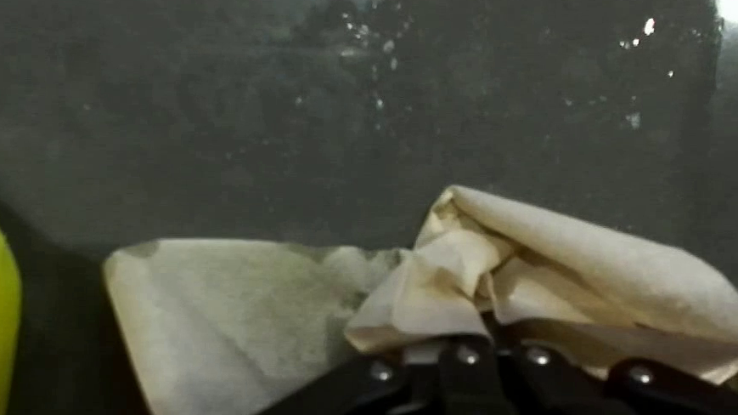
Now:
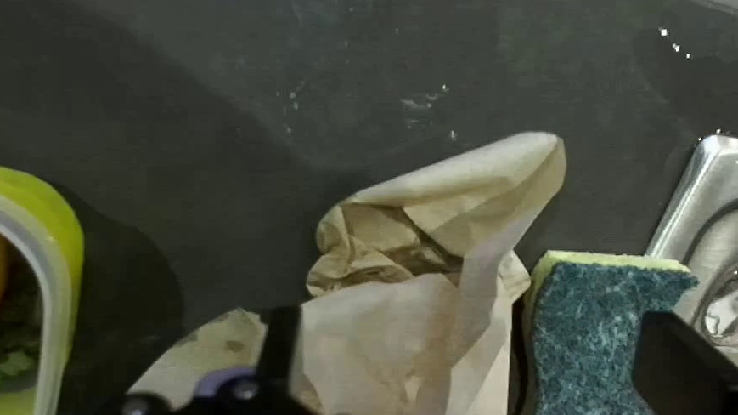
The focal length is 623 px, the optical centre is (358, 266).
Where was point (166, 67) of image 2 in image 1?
out of view
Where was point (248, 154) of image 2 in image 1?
[312, 143]
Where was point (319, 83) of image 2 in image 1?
[434, 25]
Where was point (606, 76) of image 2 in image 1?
out of view
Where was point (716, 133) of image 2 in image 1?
out of view
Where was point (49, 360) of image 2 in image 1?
out of view
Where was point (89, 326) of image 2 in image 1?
out of view
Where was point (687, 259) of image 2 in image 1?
out of view
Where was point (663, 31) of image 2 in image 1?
out of view
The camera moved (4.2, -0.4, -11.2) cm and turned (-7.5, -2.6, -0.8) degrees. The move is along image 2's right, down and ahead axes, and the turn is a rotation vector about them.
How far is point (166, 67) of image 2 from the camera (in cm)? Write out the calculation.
In image 1: out of view, so can't triangulate
Estimated depth ≈ 24.5 cm
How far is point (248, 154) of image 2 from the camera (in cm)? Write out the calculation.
In image 1: (312, 143)
Lens distortion: small
Corrected for the turn = (312, 143) rotated by (7.5, 2.6, 0.8) degrees = (342, 55)
Disparity in y = 55 - 154 = -99 px
Pixels from centre = 55 - 266 = -211 px
Depth = (focal length · move down - pixels from centre · move ahead) / disparity = (623 · (-0.4) - (-211) · (-11.2)) / (-99) = (-249.2 - 2363.2) / (-99) = -2612.4 / (-99) = 26.4 cm
